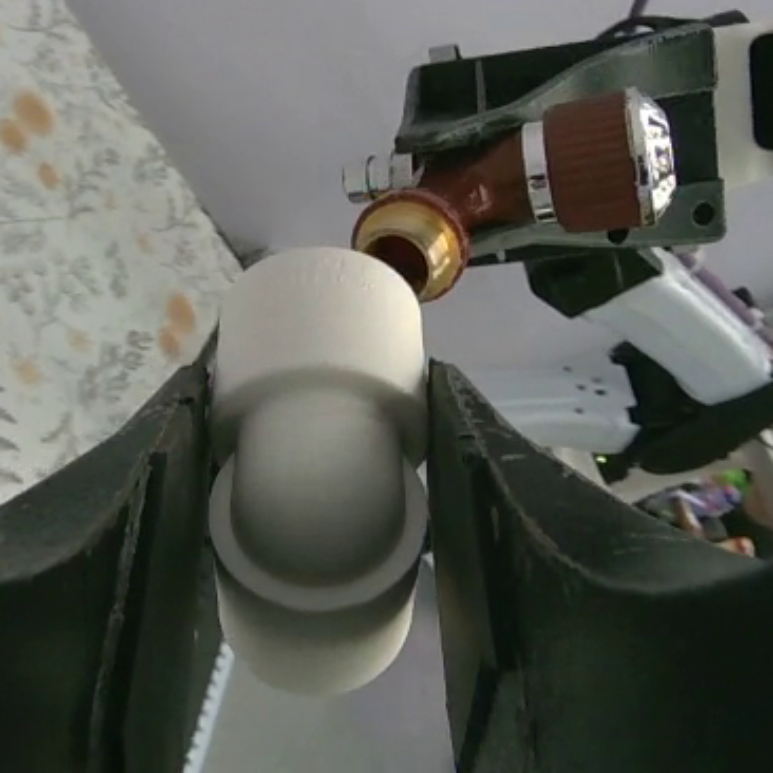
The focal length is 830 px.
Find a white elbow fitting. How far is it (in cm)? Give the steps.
Position in the image: (322, 362)
Endpoints: (317, 248), (317, 693)
Span in the image = 693 - 248 = 445 px
Actual span: about 7.1 cm
Depth = focal length * actual span / span in the image = 830 * 7.1 / 445 = 13.2 cm
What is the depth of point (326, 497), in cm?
11.6
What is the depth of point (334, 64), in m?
0.792
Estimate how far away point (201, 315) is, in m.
0.739
